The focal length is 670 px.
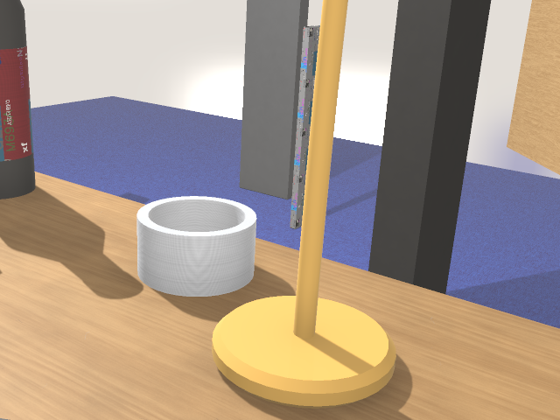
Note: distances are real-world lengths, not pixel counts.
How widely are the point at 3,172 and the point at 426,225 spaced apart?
1684 mm

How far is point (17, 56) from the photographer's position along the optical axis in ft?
2.112

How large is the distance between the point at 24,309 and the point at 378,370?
0.806 ft

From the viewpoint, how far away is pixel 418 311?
49.2 cm

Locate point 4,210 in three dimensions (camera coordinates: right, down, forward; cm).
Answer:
(-26.9, 0.0, 64.0)

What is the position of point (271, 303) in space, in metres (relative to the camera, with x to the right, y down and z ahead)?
(-0.006, 0.063, 0.451)

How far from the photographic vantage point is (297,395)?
14.32 inches

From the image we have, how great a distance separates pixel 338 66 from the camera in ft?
1.191

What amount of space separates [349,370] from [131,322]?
157mm

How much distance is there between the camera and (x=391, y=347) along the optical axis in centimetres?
40.9

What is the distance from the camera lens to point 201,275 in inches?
19.17

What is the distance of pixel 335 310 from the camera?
0.447 m

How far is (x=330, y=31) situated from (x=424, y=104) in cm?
172.5

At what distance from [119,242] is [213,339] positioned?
0.205 m

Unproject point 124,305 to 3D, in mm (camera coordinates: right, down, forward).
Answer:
(-111, 68, 471)

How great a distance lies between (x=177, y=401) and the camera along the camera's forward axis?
370 mm

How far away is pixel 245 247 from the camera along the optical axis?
502 mm
